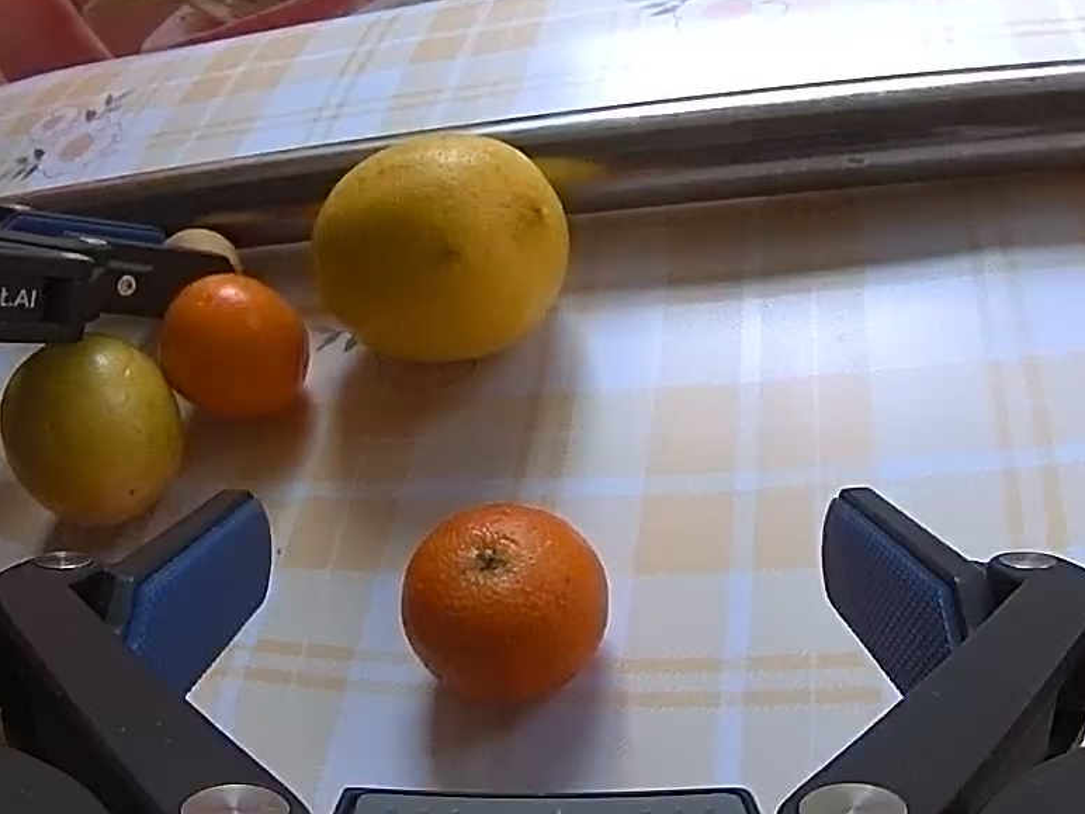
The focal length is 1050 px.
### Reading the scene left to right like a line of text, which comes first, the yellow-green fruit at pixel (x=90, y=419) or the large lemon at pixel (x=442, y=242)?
the yellow-green fruit

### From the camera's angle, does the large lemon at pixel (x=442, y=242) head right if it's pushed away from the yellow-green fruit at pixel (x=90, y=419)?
yes

